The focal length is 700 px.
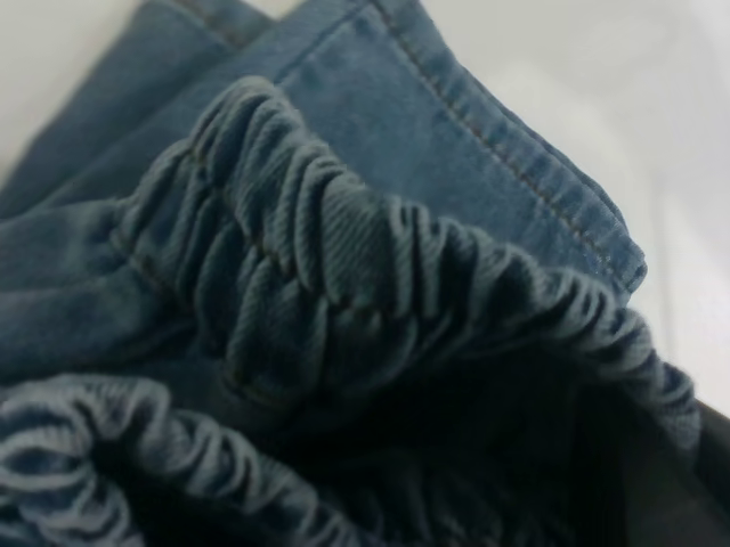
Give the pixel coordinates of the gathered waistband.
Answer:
[341,286]

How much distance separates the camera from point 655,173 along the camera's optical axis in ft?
0.982

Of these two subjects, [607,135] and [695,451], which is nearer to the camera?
[695,451]

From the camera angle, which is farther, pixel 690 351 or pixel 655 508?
pixel 690 351

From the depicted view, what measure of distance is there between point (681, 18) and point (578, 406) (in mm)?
257

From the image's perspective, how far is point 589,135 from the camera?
11.13 inches

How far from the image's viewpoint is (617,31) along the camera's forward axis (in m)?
0.294

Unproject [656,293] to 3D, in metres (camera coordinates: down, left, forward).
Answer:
(0.005, -0.120, 0.298)

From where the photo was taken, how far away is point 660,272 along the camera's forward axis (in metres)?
0.299

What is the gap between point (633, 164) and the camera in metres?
0.294

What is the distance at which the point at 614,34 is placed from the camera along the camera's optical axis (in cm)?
29.2

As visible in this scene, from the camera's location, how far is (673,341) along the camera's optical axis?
0.993 feet

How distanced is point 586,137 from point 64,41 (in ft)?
0.630

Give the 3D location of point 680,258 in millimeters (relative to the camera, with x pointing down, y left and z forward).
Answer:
(-10, -133, 305)

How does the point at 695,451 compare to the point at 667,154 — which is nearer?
the point at 695,451

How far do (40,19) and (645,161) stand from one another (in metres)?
0.231

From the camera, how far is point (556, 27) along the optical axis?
0.912ft

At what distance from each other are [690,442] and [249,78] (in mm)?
162
